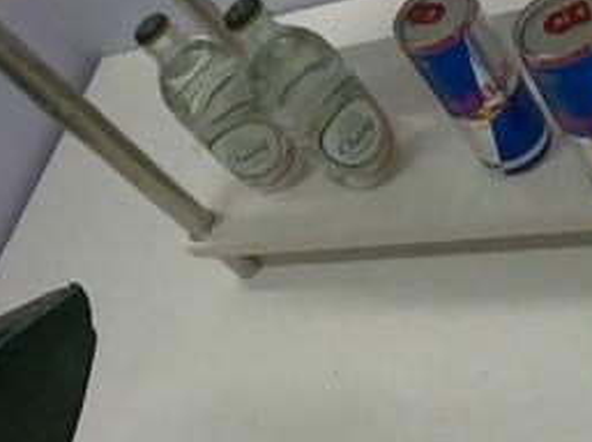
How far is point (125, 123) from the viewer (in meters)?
1.049

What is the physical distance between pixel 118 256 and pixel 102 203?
0.301 ft

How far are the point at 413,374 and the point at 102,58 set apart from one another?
27.71 inches

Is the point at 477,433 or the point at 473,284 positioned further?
the point at 473,284

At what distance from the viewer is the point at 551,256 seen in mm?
622

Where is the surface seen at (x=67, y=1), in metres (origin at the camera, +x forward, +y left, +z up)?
(1.094, 0.268, 0.261)

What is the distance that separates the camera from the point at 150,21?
2.066 feet

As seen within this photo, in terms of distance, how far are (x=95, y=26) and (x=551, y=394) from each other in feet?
2.532

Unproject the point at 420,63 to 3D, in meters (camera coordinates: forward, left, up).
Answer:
(0.524, -0.073, 0.092)

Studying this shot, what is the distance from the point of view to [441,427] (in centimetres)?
60.0

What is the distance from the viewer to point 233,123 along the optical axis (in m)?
0.662

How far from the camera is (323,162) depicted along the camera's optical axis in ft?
2.097

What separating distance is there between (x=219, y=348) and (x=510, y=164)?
0.997ft

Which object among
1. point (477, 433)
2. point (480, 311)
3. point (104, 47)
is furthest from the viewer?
point (104, 47)

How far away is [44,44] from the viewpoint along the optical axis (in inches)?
44.40

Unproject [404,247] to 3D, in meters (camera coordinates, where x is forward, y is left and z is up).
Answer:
(0.704, -0.085, -0.020)

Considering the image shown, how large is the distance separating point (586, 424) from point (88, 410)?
449mm

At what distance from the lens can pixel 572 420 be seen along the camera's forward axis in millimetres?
550

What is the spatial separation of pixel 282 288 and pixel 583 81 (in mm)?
364

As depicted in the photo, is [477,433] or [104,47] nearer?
[477,433]

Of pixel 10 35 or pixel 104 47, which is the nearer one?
pixel 10 35

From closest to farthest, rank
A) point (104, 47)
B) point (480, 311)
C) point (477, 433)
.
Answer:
point (477, 433) → point (480, 311) → point (104, 47)

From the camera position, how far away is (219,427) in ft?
2.342
